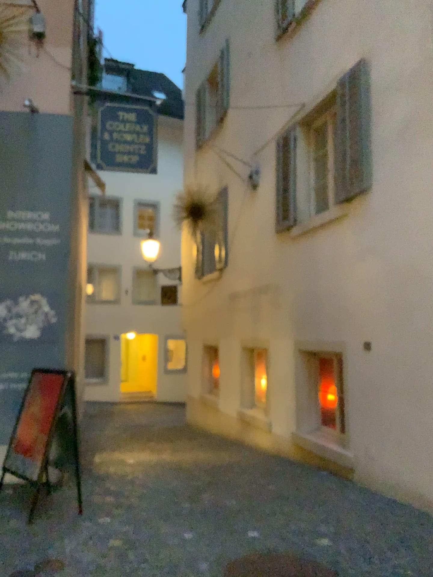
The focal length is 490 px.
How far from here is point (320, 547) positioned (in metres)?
3.35

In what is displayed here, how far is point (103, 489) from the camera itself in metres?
4.47

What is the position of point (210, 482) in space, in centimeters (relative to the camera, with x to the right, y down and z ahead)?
(-6, 200, 488)

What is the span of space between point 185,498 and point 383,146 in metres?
3.78

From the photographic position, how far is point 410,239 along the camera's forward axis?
4.21 m

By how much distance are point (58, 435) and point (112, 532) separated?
96 centimetres

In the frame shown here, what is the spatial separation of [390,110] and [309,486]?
3.71 meters

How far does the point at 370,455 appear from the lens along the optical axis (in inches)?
185

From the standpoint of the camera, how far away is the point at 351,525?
371cm

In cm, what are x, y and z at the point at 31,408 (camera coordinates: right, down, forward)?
(-149, 102, 395)

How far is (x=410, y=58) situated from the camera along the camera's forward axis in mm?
4277

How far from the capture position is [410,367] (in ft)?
13.8

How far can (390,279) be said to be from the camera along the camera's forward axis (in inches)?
176

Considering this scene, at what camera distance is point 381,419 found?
455 centimetres

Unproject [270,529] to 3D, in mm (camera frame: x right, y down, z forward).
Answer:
(417, 1874, 3686)
